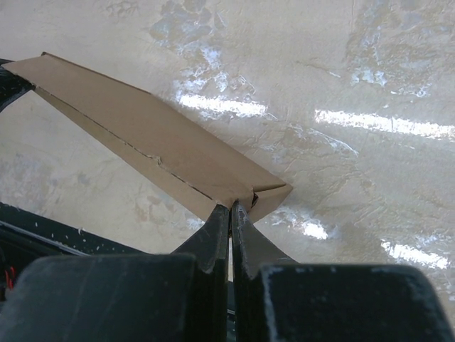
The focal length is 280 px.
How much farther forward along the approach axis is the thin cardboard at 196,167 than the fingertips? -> roughly 35 millimetres
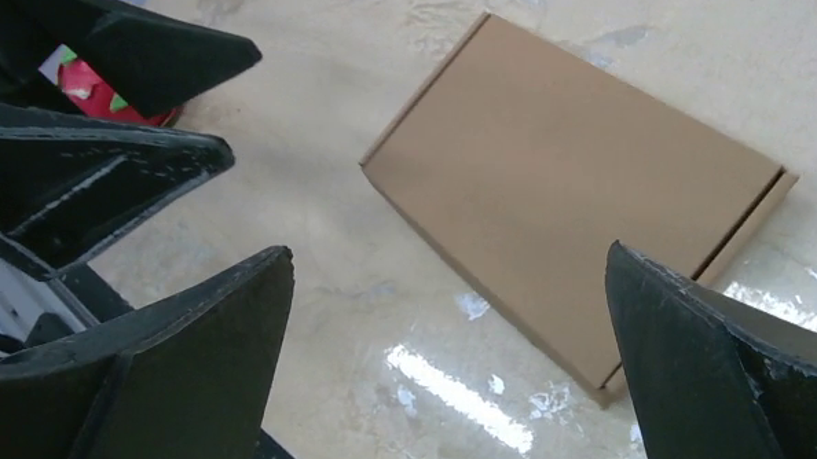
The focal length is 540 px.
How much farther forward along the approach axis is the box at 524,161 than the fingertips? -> roughly 123 millimetres
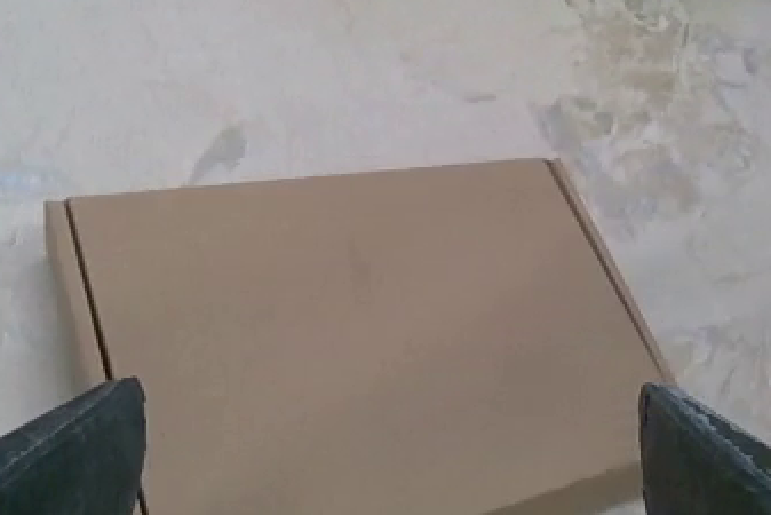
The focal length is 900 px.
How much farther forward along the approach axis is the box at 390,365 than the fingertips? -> roughly 89 millimetres
